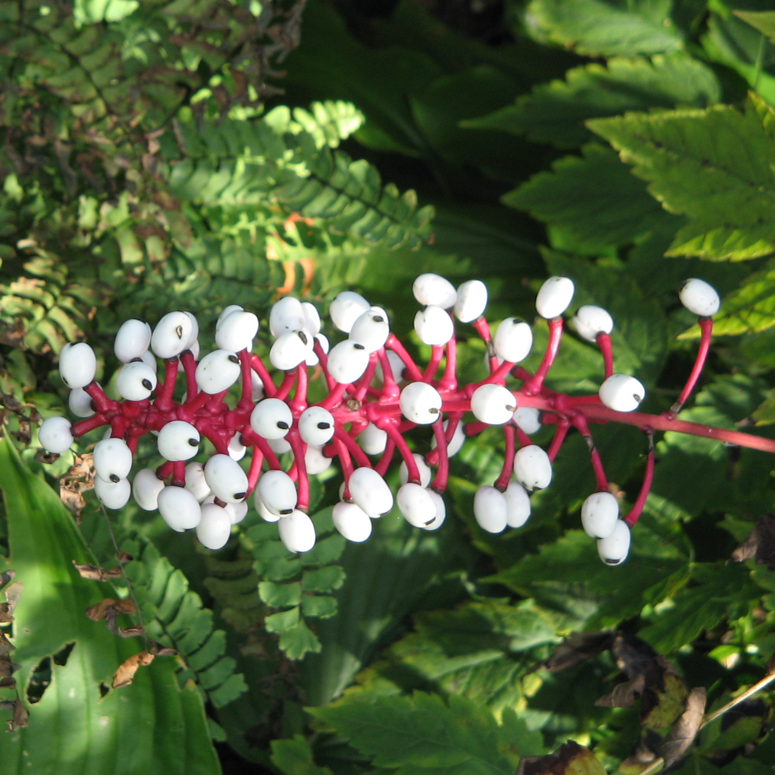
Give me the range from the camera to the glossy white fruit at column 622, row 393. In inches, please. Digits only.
8.5
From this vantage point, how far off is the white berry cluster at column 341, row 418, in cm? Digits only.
21.9
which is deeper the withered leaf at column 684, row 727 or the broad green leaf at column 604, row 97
broad green leaf
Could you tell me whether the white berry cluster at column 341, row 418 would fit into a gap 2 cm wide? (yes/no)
no
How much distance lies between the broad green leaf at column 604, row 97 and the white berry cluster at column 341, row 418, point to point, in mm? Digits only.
152
